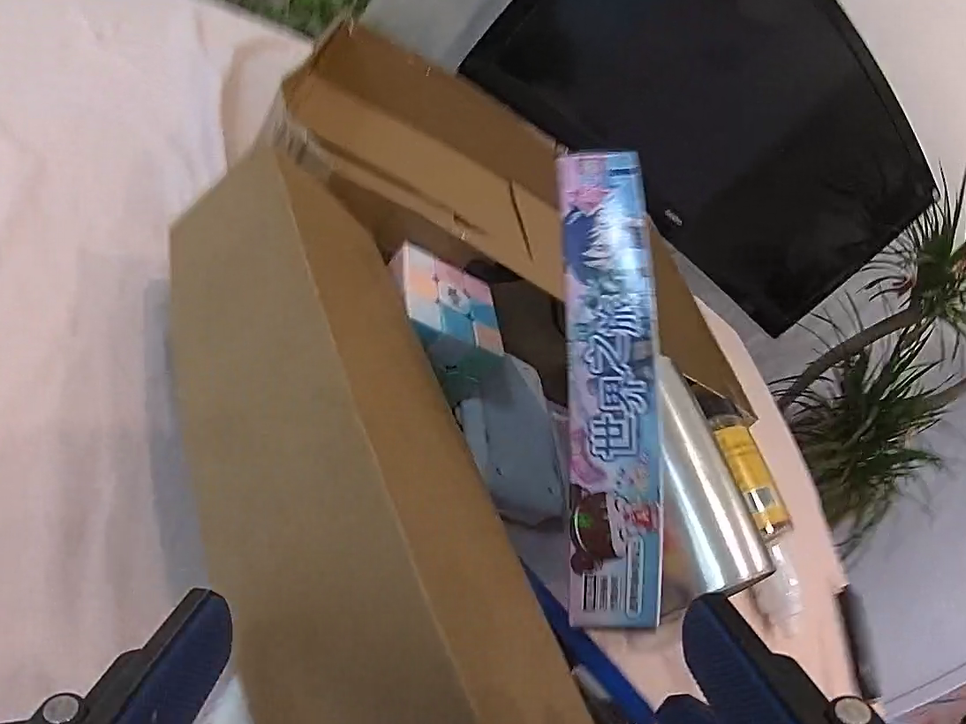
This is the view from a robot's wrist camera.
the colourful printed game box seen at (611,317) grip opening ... 31 millimeters
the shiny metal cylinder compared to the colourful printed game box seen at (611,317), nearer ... The colourful printed game box
